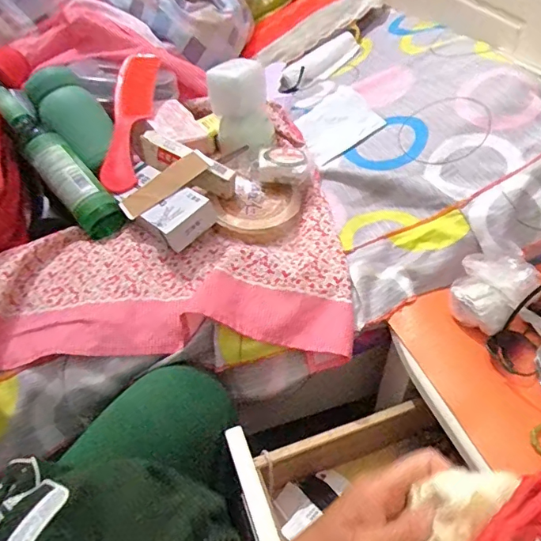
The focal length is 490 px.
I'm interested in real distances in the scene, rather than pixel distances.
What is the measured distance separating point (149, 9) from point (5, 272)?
1.586ft

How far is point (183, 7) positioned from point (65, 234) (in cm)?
42.3

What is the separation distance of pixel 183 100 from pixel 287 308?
382mm

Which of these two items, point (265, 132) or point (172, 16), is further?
point (172, 16)

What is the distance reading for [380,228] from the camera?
1.899 feet

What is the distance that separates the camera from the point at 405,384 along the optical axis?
54.2 centimetres

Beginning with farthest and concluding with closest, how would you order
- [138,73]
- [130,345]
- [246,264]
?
[138,73], [246,264], [130,345]

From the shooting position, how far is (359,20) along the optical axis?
34.10 inches

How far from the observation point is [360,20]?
86.7cm

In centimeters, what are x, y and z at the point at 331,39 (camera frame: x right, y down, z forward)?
(10.9, -40.5, 86.5)

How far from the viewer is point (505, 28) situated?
2.443 ft

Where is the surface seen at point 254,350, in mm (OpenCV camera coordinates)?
(-16, 83, 500)

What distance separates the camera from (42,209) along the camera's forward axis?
22.49 inches

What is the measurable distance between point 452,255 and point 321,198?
17.0 centimetres

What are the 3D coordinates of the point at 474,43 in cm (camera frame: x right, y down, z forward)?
(29.5, -32.5, 69.3)

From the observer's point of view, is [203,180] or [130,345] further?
[203,180]

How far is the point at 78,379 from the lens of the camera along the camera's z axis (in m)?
0.472

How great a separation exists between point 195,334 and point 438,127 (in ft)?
1.348

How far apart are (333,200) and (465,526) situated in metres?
0.427

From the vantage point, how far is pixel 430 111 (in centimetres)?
65.3

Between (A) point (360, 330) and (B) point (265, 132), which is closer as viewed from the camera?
(A) point (360, 330)

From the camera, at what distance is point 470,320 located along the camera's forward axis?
47.8cm

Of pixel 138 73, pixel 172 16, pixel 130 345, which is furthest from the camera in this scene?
pixel 172 16
